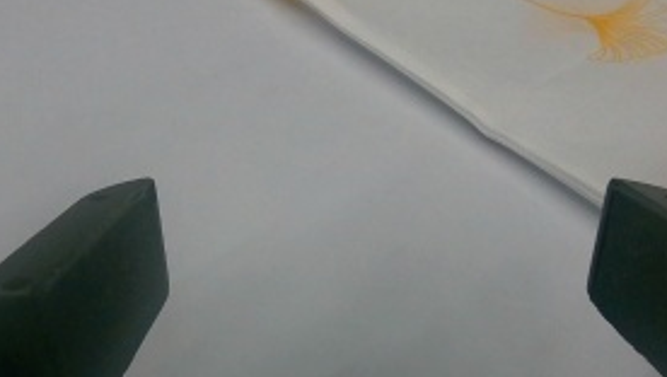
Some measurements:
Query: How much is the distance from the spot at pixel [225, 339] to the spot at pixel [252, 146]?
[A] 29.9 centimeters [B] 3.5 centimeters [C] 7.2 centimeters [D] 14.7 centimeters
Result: C
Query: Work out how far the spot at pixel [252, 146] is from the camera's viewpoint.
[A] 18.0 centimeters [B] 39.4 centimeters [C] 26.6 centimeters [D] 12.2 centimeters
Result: A
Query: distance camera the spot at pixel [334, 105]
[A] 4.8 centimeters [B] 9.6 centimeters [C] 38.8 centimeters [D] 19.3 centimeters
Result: D
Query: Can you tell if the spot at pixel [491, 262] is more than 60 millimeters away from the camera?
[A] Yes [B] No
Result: A
